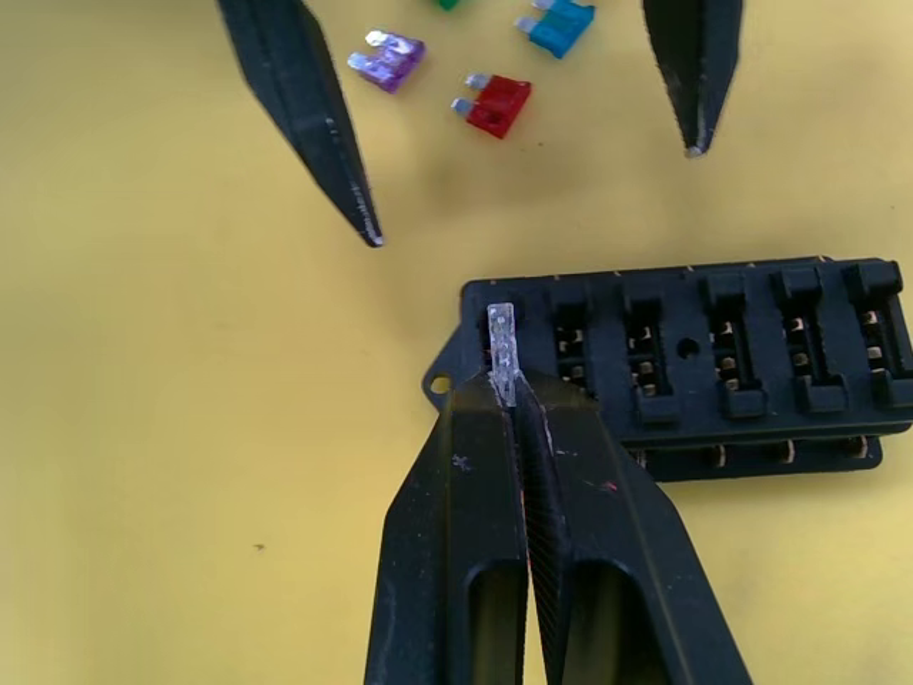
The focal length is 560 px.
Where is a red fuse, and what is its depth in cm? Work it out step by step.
Location: (500, 103)
Edges: (475, 126), (504, 77)
Span in the image = √((504 − 475)² + (126 − 77)²) = 57 px
True span ≈ 1.6 cm
Distance from the camera = focal length × true span / span in the image = 560 × 1.6 / 57 = 15.7 cm
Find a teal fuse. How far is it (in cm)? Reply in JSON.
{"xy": [552, 34], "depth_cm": 15.1}
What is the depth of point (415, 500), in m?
0.065
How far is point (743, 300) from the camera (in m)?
0.111
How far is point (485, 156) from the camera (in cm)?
14.7
